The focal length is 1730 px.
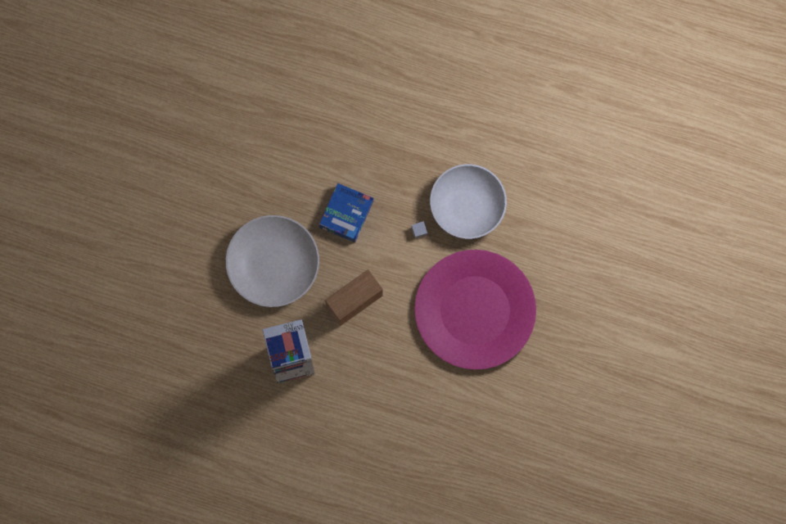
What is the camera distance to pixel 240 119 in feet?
10.465

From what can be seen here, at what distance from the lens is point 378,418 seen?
10.117 feet

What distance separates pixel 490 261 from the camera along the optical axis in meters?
3.129

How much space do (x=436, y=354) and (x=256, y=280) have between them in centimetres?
35.2

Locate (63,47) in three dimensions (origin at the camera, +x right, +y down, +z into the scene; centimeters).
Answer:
(-61.1, -39.7, 321.3)

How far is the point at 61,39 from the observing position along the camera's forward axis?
3.216 meters

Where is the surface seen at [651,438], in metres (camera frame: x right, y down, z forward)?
(0.459, 0.314, 3.083)

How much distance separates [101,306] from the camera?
10.227 ft

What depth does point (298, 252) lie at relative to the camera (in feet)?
10.288

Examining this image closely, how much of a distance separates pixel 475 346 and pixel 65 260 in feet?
2.476

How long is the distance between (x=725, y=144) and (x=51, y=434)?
132.9 cm

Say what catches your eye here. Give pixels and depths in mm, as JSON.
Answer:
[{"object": "plate", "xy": [475, 309], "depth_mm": 3121}, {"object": "box", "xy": [288, 351], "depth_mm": 2910}]

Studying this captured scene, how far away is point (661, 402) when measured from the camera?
3.096m

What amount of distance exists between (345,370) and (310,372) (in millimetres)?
73

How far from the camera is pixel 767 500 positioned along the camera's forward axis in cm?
306.4
